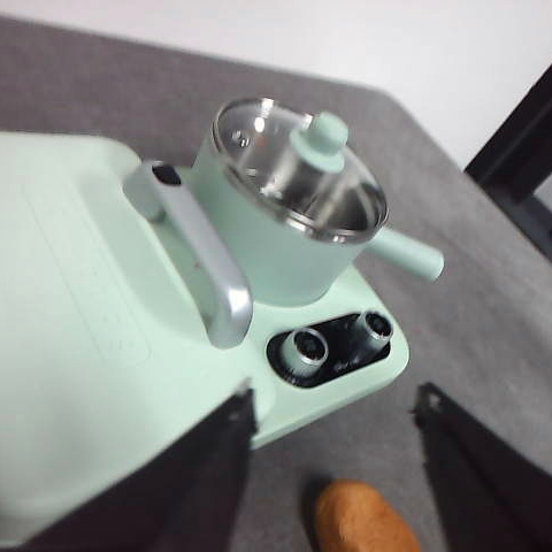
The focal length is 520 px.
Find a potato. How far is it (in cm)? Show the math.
Position in the image: (362, 519)
Edges: (314, 515), (399, 515)
Size in the image = 399 - 314 = 85 px
Real size ≈ 6.1 cm
Distance from the camera = focal length × real size / size in the image = 520 × 6.1 / 85 = 37.3 cm
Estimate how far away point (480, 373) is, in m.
0.62
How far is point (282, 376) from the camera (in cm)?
37.9
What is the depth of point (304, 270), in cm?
40.0
